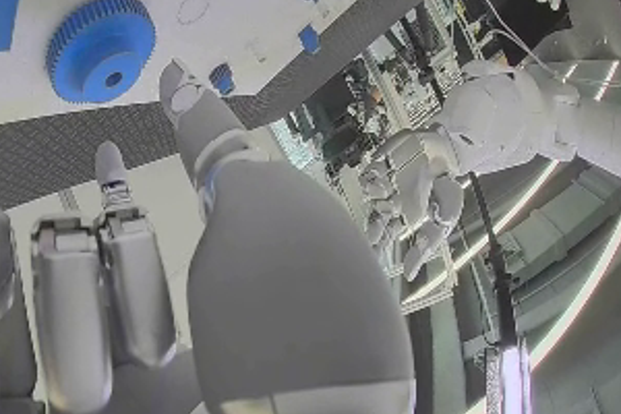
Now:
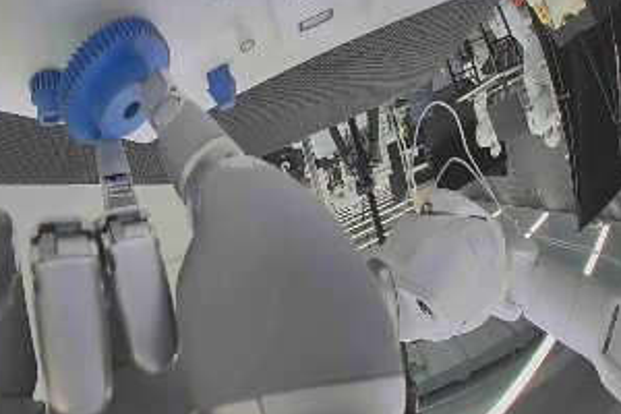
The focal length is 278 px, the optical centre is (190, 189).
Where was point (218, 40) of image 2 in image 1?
[307, 9]
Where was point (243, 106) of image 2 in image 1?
[319, 41]
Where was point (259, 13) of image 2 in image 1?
out of view
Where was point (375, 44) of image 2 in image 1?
out of view
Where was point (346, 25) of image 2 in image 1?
out of view
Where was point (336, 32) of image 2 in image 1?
out of view
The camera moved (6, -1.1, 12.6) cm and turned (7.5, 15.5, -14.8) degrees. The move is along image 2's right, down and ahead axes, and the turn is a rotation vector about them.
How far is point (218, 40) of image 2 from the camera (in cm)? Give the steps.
In image 1: (307, 9)
Lens distortion: too large to triangulate
Depth by eye: about 16.9 cm
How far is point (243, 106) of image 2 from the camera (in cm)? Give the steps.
In image 1: (319, 41)
Lens distortion: too large to triangulate
Depth by eye: about 30.0 cm
